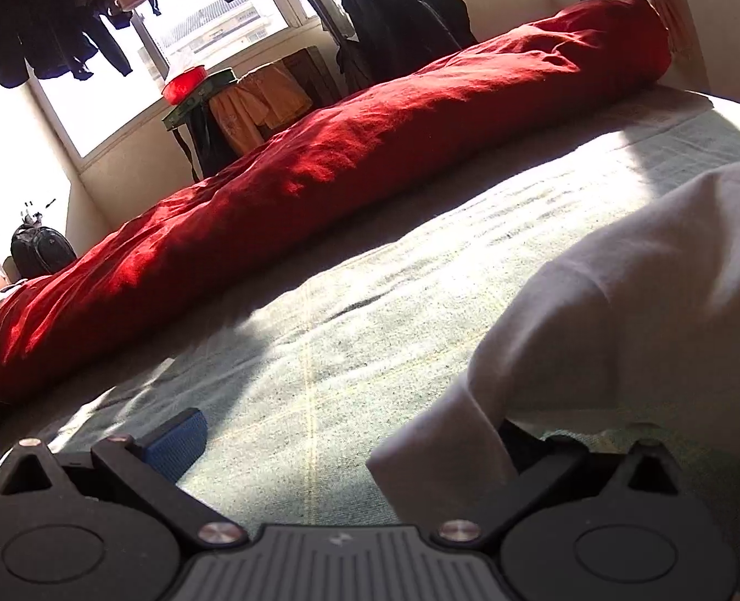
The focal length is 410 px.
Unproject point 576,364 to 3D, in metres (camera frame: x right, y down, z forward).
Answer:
(0.053, 0.016, 0.095)

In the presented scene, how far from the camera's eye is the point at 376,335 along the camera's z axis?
0.333 m

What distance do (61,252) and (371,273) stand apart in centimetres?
170.4

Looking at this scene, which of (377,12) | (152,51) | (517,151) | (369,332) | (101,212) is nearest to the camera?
(369,332)

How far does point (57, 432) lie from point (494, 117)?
79.5cm

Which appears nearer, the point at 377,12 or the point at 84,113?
the point at 377,12

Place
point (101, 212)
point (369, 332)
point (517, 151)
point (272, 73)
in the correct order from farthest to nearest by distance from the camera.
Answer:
point (101, 212)
point (272, 73)
point (517, 151)
point (369, 332)

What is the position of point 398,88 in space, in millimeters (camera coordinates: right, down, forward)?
(54, -359, 630)

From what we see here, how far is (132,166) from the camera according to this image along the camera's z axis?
2.033 meters

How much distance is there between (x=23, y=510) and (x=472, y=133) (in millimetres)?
593

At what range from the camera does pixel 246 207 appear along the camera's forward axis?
0.551m

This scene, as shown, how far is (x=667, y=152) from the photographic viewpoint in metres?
0.366

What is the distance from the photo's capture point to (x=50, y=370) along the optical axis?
58.7 cm

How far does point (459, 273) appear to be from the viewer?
0.352 m

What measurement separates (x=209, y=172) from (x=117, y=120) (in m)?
1.057

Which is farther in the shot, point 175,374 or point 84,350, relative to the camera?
point 84,350

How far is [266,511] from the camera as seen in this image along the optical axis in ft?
0.731

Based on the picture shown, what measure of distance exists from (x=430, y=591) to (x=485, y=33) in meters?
2.570

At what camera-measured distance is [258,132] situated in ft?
4.998

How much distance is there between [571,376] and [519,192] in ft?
1.232

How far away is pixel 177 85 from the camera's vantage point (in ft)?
4.570

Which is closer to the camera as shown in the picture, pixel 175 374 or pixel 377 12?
pixel 175 374

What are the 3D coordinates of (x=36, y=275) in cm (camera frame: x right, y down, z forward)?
(-137.1, -12.0, 128.3)
